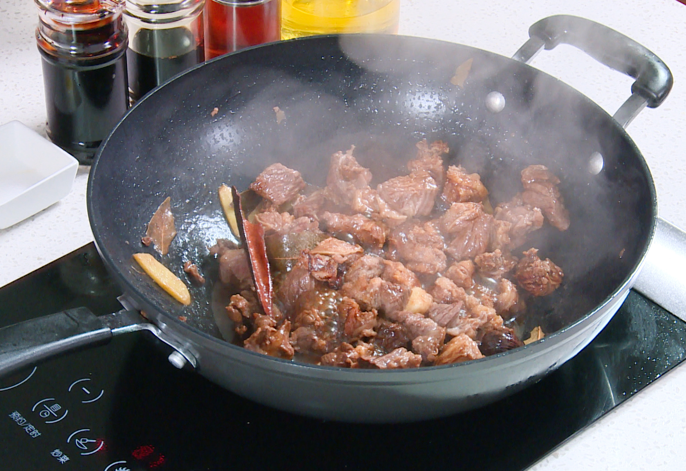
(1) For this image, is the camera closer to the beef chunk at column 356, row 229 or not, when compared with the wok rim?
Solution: no
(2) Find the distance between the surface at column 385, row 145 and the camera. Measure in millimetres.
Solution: From the lens, the surface at column 385, row 145 is about 699 mm away.
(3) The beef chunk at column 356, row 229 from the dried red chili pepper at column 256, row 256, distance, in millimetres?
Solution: The beef chunk at column 356, row 229 and the dried red chili pepper at column 256, row 256 sit about 72 mm from each other.
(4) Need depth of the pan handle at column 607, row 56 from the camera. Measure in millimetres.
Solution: The depth of the pan handle at column 607, row 56 is 639 mm.
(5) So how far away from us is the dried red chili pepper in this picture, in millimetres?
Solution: The depth of the dried red chili pepper is 607 mm.
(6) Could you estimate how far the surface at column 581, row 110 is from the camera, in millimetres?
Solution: The distance from the camera to the surface at column 581, row 110 is 628 mm.
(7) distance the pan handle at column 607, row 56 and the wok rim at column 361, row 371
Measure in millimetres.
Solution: The segment joining the pan handle at column 607, row 56 and the wok rim at column 361, row 371 has a length of 284 mm.
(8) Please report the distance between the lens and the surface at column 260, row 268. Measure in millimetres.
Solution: The picture puts the surface at column 260, row 268 at a depth of 604 mm.
